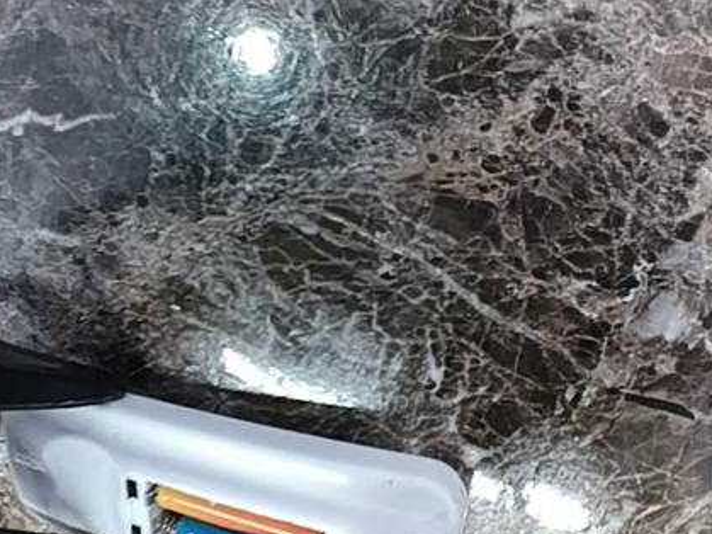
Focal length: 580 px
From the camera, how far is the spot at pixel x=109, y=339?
146 millimeters
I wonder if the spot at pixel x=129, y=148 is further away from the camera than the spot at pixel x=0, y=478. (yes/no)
no
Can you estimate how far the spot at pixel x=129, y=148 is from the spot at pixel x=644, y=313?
125 millimeters
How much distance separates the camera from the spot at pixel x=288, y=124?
125 millimeters
